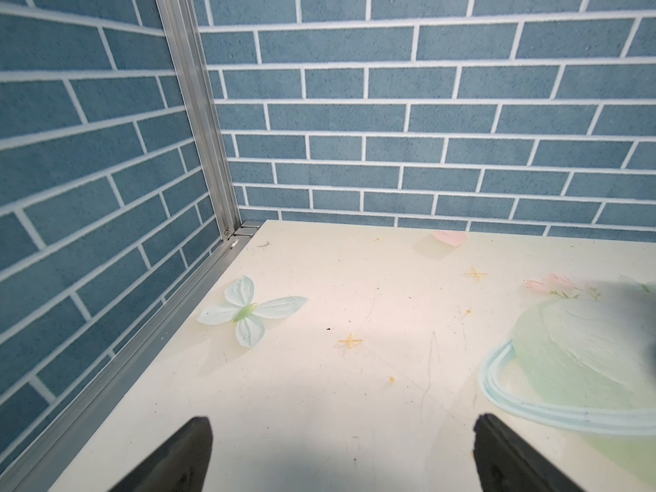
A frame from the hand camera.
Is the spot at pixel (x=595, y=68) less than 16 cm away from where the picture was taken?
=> No
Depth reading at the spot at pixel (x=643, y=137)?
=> 36.2 cm
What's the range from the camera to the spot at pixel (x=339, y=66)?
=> 39.8 cm
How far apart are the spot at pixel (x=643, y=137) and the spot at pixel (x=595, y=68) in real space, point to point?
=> 12.0 cm
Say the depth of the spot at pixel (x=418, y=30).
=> 36.1 cm
